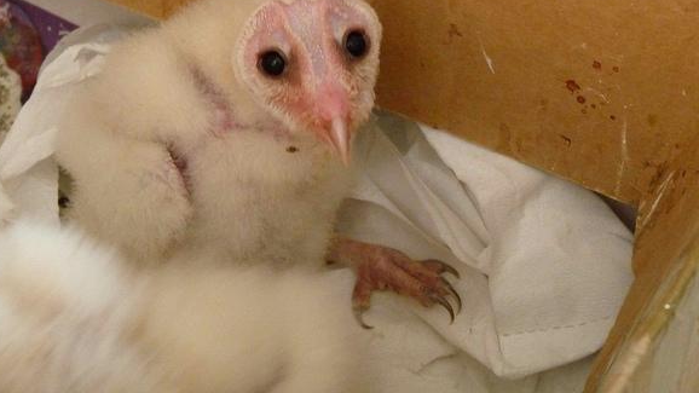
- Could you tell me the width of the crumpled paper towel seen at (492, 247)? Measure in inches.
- 4.3 in
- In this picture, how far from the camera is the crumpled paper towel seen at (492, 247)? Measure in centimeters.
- 56.7 cm
